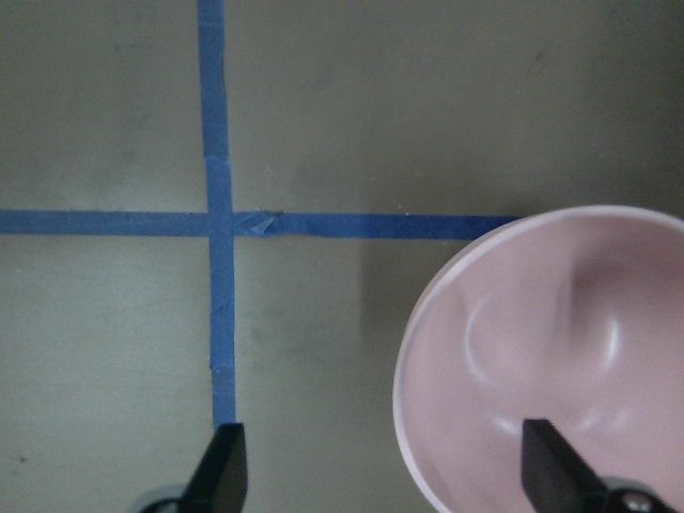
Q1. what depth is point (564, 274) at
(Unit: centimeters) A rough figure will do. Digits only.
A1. 20

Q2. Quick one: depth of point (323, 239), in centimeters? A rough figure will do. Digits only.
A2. 20

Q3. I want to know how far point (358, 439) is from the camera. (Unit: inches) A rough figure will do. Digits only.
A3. 8

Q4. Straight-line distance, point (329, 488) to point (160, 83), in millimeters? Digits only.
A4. 183

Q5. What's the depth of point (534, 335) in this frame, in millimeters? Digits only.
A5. 203

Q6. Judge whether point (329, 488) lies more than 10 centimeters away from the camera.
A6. Yes.

